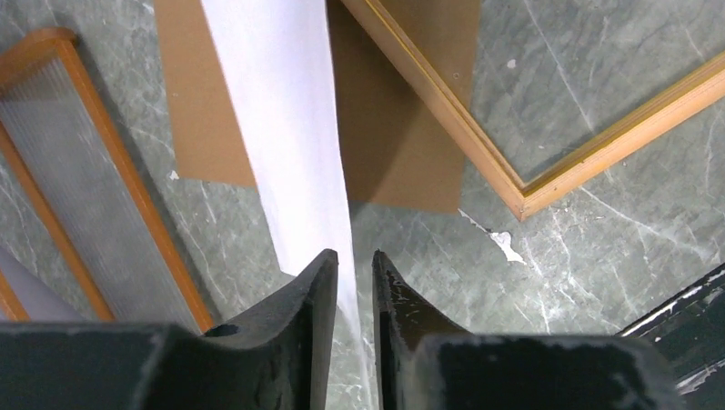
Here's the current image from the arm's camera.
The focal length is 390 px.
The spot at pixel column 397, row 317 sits 8.2 cm from the camera.
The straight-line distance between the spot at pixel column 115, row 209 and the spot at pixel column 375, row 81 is 36.4 cm.
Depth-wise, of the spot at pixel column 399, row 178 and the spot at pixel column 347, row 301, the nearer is the spot at pixel column 399, row 178.
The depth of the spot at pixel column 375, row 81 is 33.3 cm.
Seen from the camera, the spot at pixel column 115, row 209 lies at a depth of 48.3 cm.
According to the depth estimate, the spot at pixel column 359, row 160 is 36.2 cm from the camera.
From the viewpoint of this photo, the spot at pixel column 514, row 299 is 35.9 cm away.
